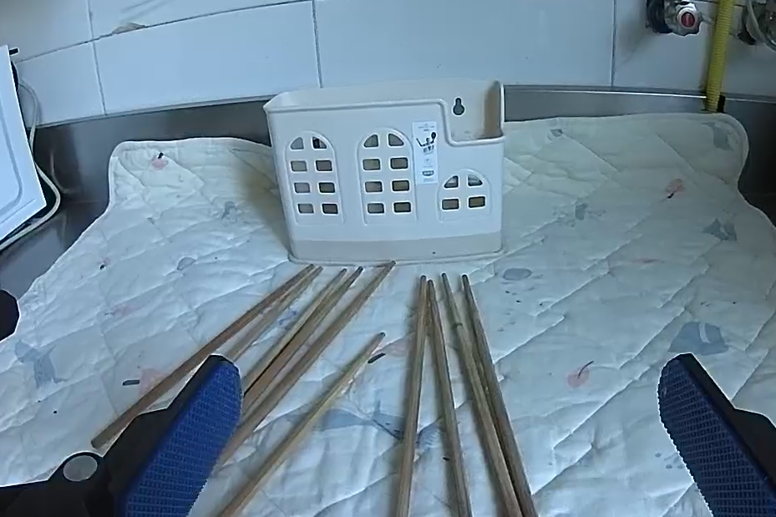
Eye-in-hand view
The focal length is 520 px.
Edge to edge, how wide is the white utensil holder located at (384, 173)? No need to be exact.
approximately 187 mm

